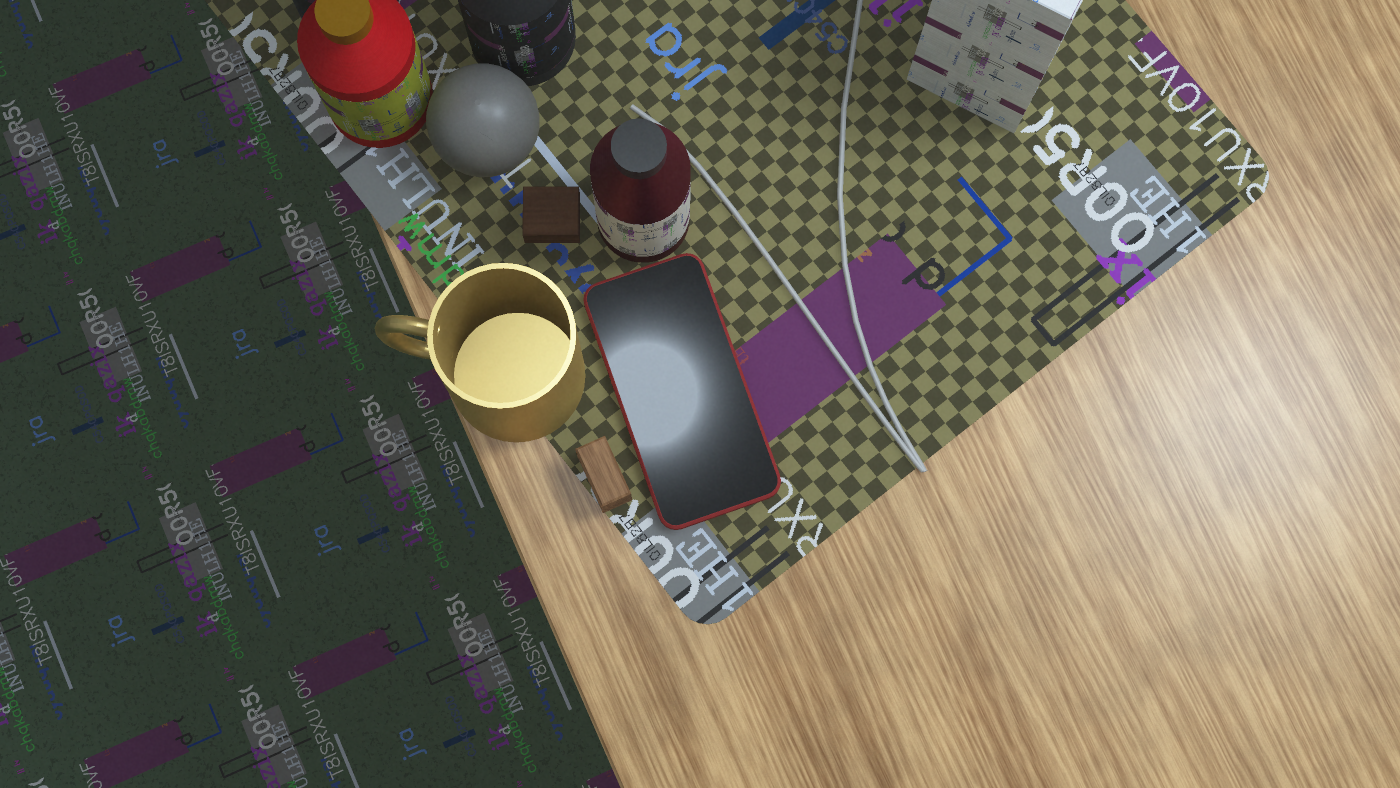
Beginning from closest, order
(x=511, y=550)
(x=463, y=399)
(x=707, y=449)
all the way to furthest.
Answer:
(x=463, y=399) < (x=707, y=449) < (x=511, y=550)

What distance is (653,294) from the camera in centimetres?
124.0

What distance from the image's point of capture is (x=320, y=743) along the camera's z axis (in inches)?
72.75

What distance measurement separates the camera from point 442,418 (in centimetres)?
190.3

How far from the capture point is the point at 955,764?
47.25 inches

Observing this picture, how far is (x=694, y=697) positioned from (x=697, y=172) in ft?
1.031

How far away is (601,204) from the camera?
1.165 m

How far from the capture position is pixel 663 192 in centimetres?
114.3

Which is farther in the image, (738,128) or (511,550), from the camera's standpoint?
(511,550)

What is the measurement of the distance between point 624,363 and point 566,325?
0.052m

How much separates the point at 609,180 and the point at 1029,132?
11.18 inches

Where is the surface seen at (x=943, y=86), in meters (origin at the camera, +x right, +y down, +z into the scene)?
(0.146, -0.185, 1.254)

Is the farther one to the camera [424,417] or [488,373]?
[424,417]

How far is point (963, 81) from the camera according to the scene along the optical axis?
4.040ft

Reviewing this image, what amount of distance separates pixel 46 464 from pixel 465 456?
379mm

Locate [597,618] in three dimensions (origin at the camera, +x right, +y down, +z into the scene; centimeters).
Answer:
(-6.0, 13.0, 121.4)

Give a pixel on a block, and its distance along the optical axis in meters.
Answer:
(551,214), 1.237 meters

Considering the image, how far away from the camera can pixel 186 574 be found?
187.4 cm
